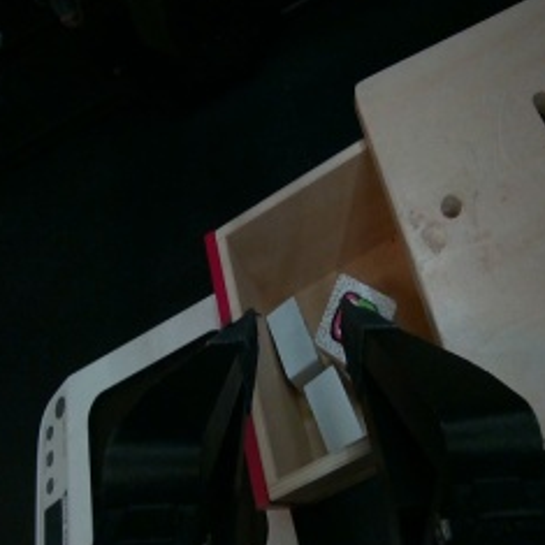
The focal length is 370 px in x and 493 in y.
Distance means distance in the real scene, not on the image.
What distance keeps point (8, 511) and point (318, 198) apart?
29.6 cm

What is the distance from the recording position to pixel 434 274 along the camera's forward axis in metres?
0.15

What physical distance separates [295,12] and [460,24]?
0.17 m

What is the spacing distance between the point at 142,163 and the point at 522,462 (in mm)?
383

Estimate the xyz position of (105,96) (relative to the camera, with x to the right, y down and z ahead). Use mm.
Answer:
(-198, -157, 436)

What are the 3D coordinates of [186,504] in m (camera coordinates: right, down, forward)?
(-0.017, 0.034, 0.071)

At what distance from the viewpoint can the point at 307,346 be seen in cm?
21.7

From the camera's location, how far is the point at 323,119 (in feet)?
1.09

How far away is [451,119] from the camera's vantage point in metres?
0.17

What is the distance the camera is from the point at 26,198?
426 mm

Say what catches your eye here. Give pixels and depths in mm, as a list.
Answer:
- drawer [304, 221]: 217 mm

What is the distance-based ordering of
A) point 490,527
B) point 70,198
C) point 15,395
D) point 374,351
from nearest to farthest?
point 490,527 → point 374,351 → point 15,395 → point 70,198

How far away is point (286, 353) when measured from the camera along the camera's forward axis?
21.9 cm

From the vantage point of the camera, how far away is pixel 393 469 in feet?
0.35

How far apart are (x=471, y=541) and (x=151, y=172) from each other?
14.46 inches

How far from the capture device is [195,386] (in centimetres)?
9.0

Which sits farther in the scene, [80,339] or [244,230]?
[80,339]

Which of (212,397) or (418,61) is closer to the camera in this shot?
(212,397)
